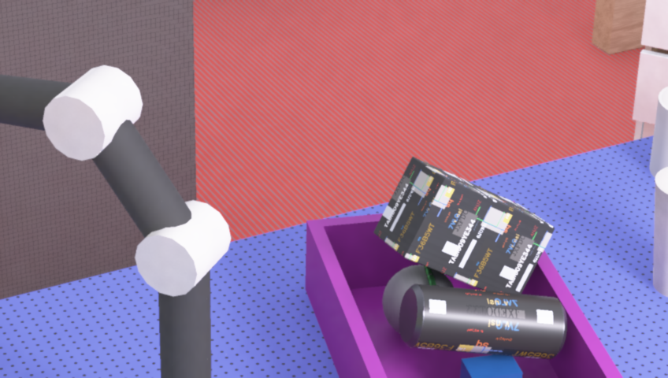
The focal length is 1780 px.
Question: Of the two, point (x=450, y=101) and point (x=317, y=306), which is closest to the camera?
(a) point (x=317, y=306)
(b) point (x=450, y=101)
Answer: (a)

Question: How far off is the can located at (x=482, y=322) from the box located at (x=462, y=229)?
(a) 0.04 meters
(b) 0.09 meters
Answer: (b)

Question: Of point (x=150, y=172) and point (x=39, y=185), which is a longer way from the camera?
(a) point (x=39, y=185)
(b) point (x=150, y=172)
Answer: (a)

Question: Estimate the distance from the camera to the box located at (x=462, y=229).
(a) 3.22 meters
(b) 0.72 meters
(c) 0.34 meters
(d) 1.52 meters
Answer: (d)

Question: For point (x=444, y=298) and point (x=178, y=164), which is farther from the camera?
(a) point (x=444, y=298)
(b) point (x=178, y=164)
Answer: (b)

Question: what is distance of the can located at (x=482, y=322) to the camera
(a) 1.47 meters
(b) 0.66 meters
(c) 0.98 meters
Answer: (a)

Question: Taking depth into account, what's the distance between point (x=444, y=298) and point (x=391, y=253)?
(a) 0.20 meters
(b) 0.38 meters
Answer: (a)

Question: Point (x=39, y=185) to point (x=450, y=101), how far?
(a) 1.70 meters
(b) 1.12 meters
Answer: (b)

